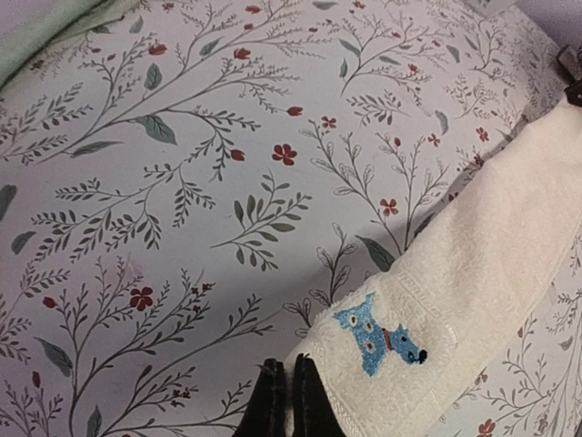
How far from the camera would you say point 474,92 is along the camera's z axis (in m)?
0.273

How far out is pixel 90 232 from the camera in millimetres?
165

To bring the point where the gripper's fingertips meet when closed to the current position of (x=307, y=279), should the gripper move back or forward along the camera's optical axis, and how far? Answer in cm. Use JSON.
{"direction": "forward", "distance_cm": 8.4}

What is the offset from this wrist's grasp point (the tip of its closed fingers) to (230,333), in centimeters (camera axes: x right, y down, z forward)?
(-3.2, 1.4, 6.6)

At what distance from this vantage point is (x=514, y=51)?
0.344 metres

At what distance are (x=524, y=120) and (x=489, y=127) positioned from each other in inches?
3.11

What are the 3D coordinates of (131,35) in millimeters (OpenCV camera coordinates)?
(-144, -165, 228)

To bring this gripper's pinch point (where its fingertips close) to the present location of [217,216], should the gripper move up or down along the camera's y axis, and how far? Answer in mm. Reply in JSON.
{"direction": "up", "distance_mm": 51}

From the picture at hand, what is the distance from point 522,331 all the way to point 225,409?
0.224 meters

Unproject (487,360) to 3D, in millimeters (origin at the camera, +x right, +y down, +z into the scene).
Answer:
(137, 101, 166)

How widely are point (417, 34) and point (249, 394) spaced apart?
0.378m

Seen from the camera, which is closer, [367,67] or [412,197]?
[412,197]

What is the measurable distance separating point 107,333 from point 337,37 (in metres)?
0.303

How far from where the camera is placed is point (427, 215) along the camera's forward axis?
8.13 inches

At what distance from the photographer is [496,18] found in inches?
15.02

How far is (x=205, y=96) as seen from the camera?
0.698 feet

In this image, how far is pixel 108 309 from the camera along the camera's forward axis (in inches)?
5.97

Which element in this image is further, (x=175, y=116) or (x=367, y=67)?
(x=367, y=67)

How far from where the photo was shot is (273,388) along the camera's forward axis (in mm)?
73

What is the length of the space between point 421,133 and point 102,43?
29.6cm

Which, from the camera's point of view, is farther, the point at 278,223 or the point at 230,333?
the point at 278,223

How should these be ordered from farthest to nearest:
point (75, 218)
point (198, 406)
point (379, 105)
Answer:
1. point (379, 105)
2. point (75, 218)
3. point (198, 406)

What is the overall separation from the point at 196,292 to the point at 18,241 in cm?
13.2

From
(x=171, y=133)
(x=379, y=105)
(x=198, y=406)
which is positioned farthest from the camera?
(x=379, y=105)

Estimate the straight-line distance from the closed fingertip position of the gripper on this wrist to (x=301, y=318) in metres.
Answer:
0.076

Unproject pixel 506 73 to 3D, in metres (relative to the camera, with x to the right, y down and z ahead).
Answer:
(0.286, -0.185, 0.309)

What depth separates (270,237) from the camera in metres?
0.183
